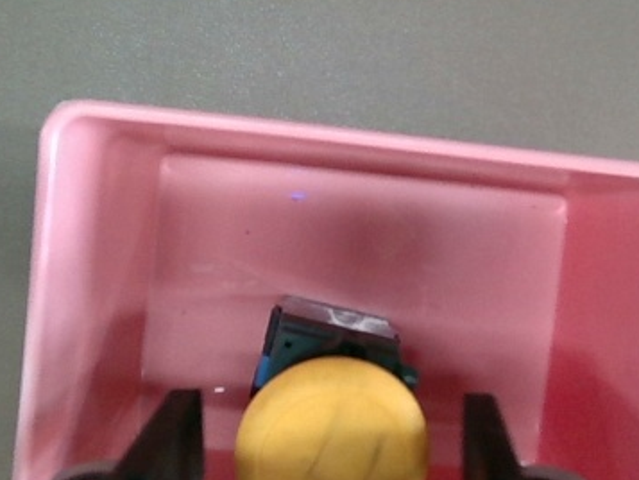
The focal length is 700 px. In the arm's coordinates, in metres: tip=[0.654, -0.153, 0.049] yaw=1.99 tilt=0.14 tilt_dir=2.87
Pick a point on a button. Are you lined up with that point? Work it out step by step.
Button: pixel (332, 455)
Spot straight below the gripper: (336, 428)
Offset right in the image ≈ -0.002 m
Offset up in the image ≈ 0.006 m (as if seen from straight overhead; perspective puts the point's pixel below the landing spot)
Image right, in the arm's axes = (cos(yaw), sin(yaw)) = (cos(1.99), sin(1.99)) = (-0.407, 0.913)
Image up, in the arm's axes = (-sin(yaw), cos(yaw)) = (-0.913, -0.407)
Move = offset right · image right + offset up · image up = -0.002 · (-0.407, 0.913) + 0.006 · (-0.913, -0.407) = (-0.005, -0.004) m
New position = tip + move = (0.654, -0.153) + (-0.005, -0.004) = (0.649, -0.157) m
Length of the move = √((-0.005)² + (-0.004)²) = 0.006 m
Lined up (within 0.02 m)? 0.006 < 0.02, so yes
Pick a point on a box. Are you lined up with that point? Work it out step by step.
Box: pixel (93, 282)
Spot straight below the gripper: (336, 428)
Offset right in the image ≈ -0.056 m
Offset up in the image ≈ 0.036 m
Image right, in the arm's axes = (cos(yaw), sin(yaw)) = (cos(1.99), sin(1.99)) = (-0.407, 0.913)
Image up, in the arm's axes = (-sin(yaw), cos(yaw)) = (-0.913, -0.407)
Move = offset right · image right + offset up · image up = -0.056 · (-0.407, 0.913) + 0.036 · (-0.913, -0.407) = (-0.010, -0.066) m
New position = tip + move = (0.654, -0.153) + (-0.010, -0.066) = (0.644, -0.219) m
Length of the move = √((-0.010)² + (-0.066)²) = 0.067 m
Lined up (within 0.02 m)? 0.067 ≥ 0.02, so no
